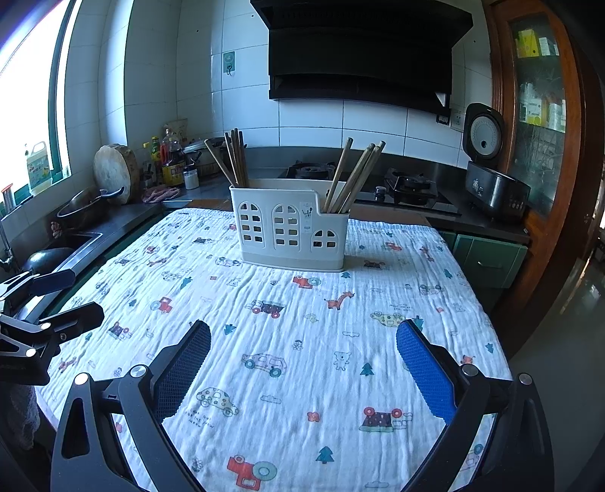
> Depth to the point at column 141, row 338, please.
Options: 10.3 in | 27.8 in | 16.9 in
10.3 in
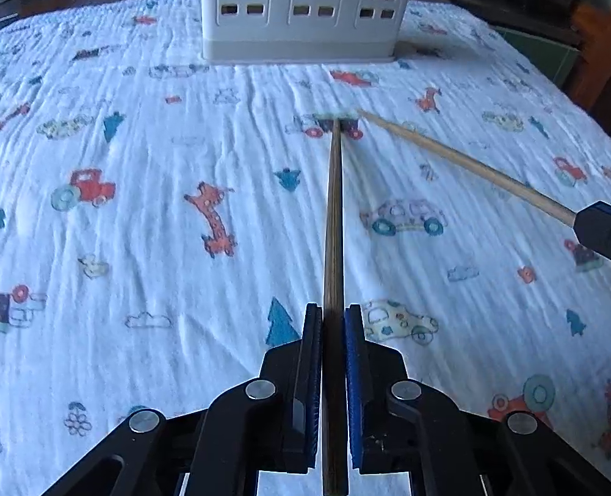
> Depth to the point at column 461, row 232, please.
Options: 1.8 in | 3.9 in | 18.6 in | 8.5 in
8.5 in
